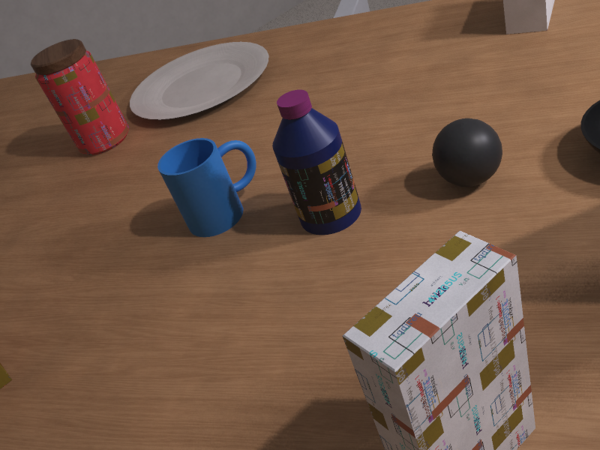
The real-world distance between the mug at pixel 205,184 and the plate at pixel 199,80 is approximately 40.7 cm.
Comparing the ball at pixel 467,152 and the box at pixel 448,354, the smaller distance from the camera belongs to the box.
The camera's distance to the spot at 539,361 comes out to 48.3 cm.
Along the camera's viewing axis, the mug at pixel 205,184 is 67.8 cm out.
Out of the plate at pixel 199,80 and the spot at 592,33, the one further from the camera is the plate at pixel 199,80.
The z-distance from the camera to the spot at 358,386 is 51.2 cm.
Of the spot at 187,196 and the spot at 74,126, the one in front from the camera's view is the spot at 187,196.
The additional distance from the camera to the spot at 479,1, beyond the spot at 491,361, is 60.4 cm.
